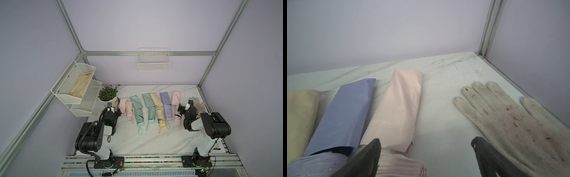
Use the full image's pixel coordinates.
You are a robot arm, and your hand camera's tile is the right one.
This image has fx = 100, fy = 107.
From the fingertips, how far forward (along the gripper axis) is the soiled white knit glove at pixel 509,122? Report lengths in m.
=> Roughly 0.070 m.
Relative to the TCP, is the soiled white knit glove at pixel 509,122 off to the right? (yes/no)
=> yes
